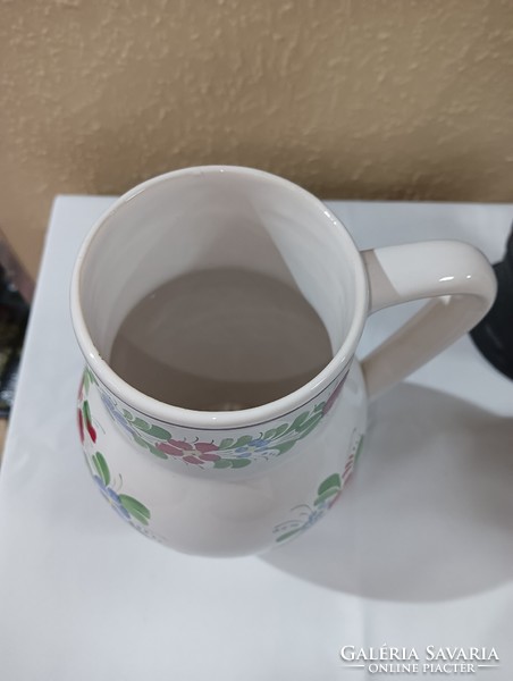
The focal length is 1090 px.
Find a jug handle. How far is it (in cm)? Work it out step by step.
Pixel: (437, 317)
Edge pixels: (367, 391), (464, 243)
Span in the image = √((464 - 367)² + (391 - 243)²) = 177 px
True span ≈ 6.6 cm
Depth = focal length × true span / span in the image = 1090 × 6.6 / 177 = 40.6 cm
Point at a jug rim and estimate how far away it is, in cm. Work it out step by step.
Pixel: (234, 414)
Edge pixels: (77, 342), (368, 301)
Span in the image = √((368 - 77)² + (342 - 301)²) = 294 px
True span ≈ 10.2 cm
Depth = focal length × true span / span in the image = 1090 × 10.2 / 294 = 37.8 cm
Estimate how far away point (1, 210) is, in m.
0.633
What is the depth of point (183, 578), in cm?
49.3
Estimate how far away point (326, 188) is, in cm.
59.8
